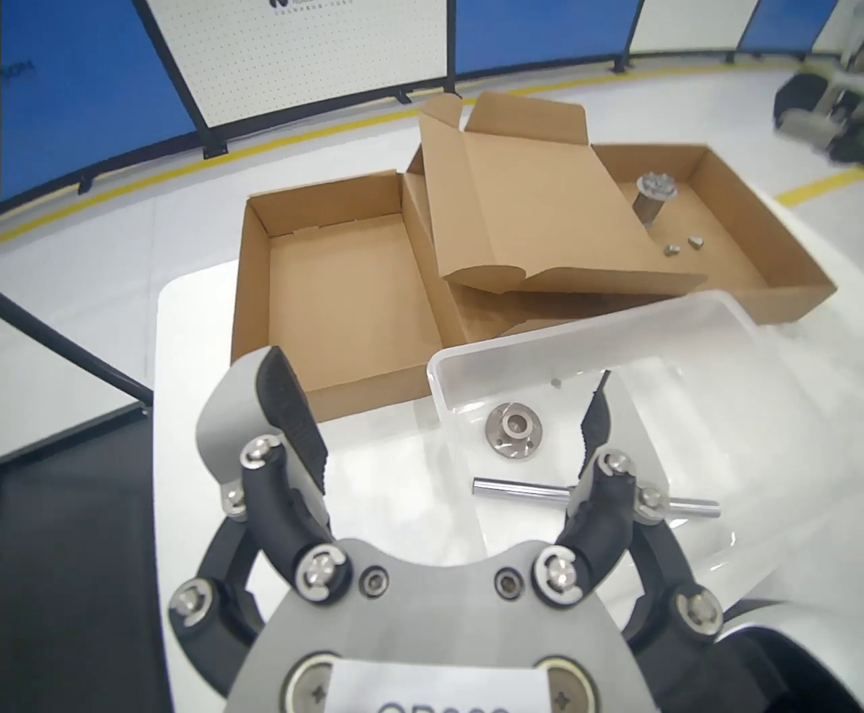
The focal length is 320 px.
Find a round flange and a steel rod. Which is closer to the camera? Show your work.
Round flange: at (515, 429), depth ≈ 32.4 cm
Steel rod: at (531, 491), depth ≈ 28.9 cm
Depths: 28.9 < 32.4
Closer to the camera: steel rod
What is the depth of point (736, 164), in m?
1.524
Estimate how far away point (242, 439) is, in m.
0.084
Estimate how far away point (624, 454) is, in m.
0.086
